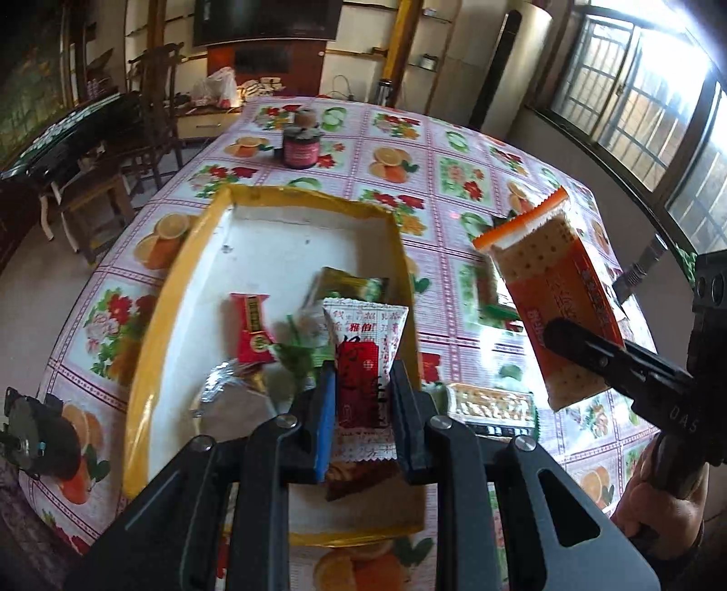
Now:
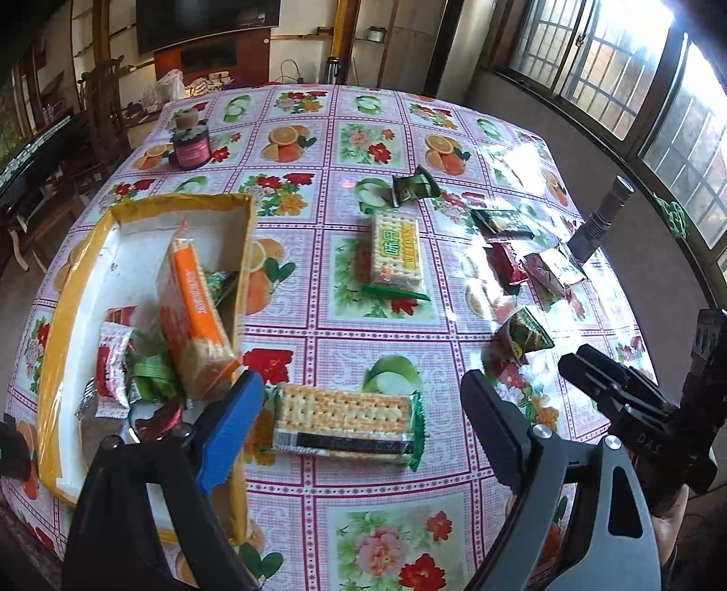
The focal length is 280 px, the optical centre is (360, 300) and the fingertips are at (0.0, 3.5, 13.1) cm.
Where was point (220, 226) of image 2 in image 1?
[351, 232]
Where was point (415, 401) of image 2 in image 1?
[533, 400]
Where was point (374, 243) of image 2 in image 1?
[492, 272]
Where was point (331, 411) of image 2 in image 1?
[485, 404]
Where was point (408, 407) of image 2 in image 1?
[531, 403]
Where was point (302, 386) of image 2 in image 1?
[460, 384]
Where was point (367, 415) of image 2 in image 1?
[508, 407]
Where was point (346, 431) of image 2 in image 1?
[496, 419]
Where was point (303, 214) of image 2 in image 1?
[425, 236]
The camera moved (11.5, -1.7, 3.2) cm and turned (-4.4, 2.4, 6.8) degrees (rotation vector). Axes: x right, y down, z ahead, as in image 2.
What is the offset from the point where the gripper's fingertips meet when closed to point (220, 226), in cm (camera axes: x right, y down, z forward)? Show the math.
In image 1: (351, 232)
Lens distortion: too large to triangulate
Depth ~ 25.2 cm
Right of the camera ~ -14.3 cm
Down from the camera ~ -7.5 cm
From the fingertips = (right, down, depth) - fingertips = (-14.3, -7.5, 25.2) - (0.0, 3.5, 13.1) = (-14.3, -11.0, 12.1) cm
Between the fingers? no
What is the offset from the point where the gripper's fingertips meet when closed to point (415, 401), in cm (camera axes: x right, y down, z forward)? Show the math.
In image 1: (533, 400)
Lens distortion: too large to triangulate
Depth ~ 18.5 cm
Right of the camera ~ 3.9 cm
Down from the camera ~ 7.1 cm
From the fingertips = (right, down, depth) - fingertips = (3.9, 7.1, 18.5) - (0.0, 3.5, 13.1) = (3.9, 3.6, 5.4) cm
Between the fingers? no
